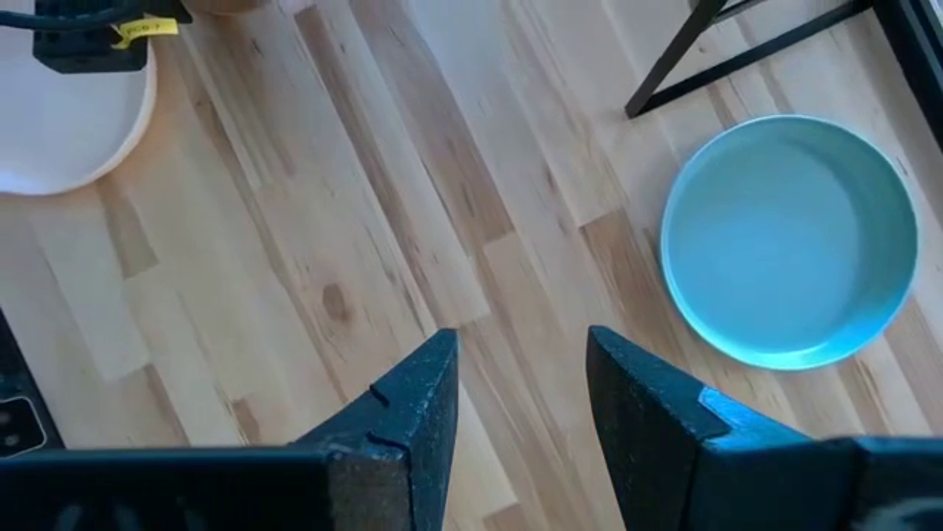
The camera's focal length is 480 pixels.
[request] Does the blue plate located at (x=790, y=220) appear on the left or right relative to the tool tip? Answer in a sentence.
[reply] To line up with the blue plate located at (x=790, y=220), the gripper must shift right.
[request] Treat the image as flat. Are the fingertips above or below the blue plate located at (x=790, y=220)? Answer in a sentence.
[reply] The fingertips appear below the blue plate located at (x=790, y=220) in the image.
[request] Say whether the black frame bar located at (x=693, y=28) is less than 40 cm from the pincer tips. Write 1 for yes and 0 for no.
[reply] 1
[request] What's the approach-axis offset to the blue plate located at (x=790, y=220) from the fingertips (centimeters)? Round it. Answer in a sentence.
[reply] The blue plate located at (x=790, y=220) lies ahead of the gripper tips, along the gripper axis, by 26 cm.
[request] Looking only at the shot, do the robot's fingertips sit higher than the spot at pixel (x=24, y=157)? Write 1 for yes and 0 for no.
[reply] 0.
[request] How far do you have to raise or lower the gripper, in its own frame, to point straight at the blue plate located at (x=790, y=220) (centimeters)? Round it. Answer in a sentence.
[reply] In the gripper frame, the vertical correction needed to align with the blue plate located at (x=790, y=220) is 4 cm down.
